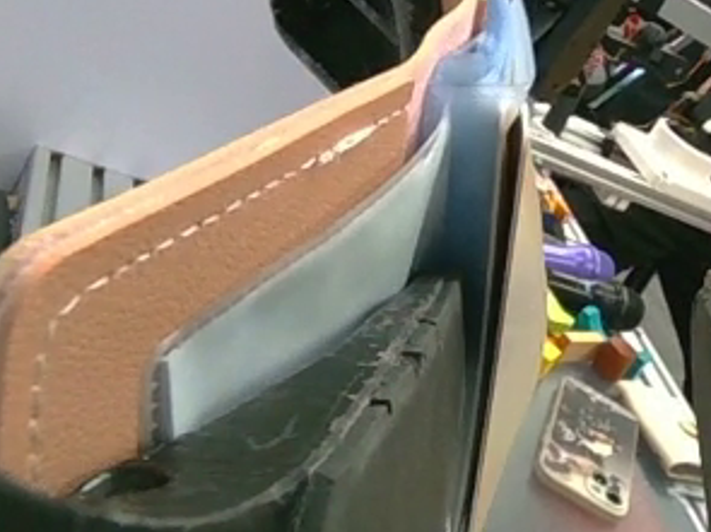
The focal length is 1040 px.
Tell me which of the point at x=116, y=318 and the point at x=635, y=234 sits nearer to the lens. The point at x=116, y=318
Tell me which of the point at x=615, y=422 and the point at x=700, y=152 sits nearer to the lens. The point at x=615, y=422
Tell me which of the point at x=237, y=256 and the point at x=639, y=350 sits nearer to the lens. The point at x=237, y=256
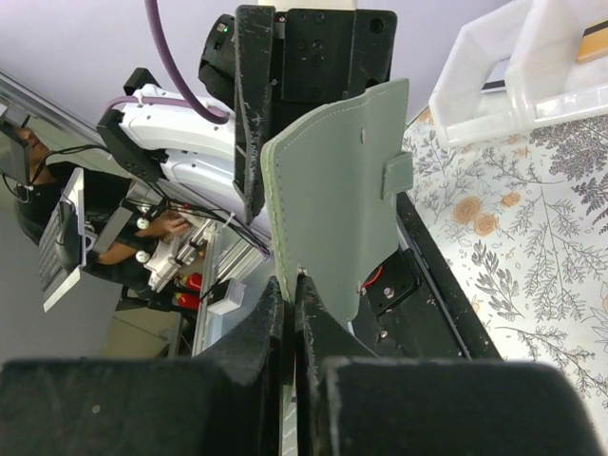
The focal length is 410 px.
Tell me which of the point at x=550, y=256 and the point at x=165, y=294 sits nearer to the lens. The point at x=550, y=256
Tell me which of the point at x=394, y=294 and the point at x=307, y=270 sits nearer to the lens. The point at x=307, y=270
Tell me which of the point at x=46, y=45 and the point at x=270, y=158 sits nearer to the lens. The point at x=270, y=158
